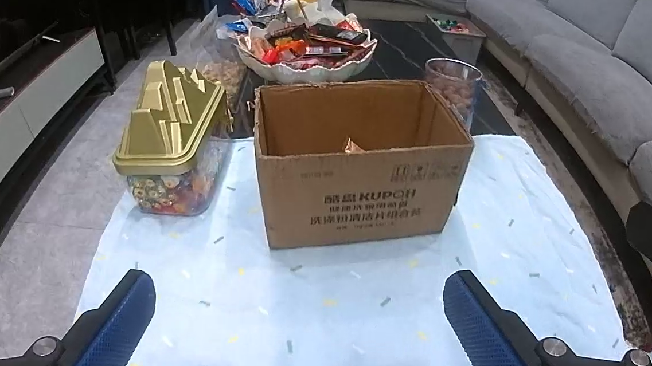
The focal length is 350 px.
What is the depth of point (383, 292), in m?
0.39
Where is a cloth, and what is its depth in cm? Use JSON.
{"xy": [304, 356], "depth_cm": 33.1}
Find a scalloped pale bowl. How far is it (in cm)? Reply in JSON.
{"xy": [307, 59], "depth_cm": 62.8}
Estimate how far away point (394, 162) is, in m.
0.35
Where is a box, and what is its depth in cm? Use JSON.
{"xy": [361, 178], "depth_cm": 36.0}
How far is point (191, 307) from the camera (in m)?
0.38
